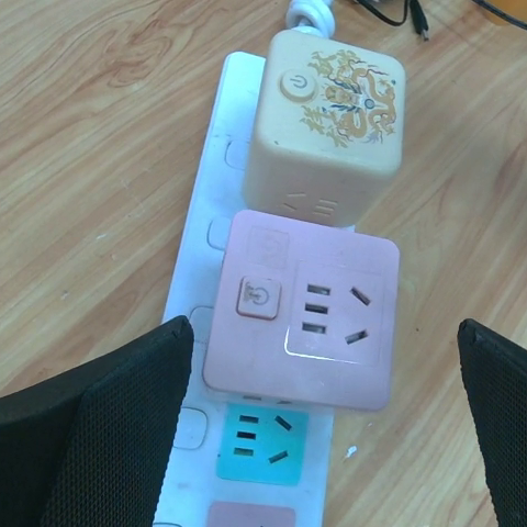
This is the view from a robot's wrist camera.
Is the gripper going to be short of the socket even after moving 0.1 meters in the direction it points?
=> No.
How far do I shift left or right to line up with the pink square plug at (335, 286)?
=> Right: 0.004 meters.
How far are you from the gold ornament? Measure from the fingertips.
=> Approx. 0.077 meters.
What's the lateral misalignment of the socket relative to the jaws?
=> Left: 0.055 meters.
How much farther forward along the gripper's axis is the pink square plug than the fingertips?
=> Approx. 0.014 meters.
